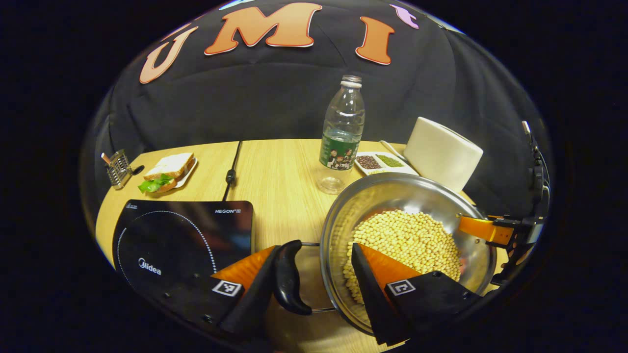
The plastic bottle measures 5.2 cm across.
Of the black side handle and the plastic bottle, the more distant from the viewpoint is the plastic bottle.
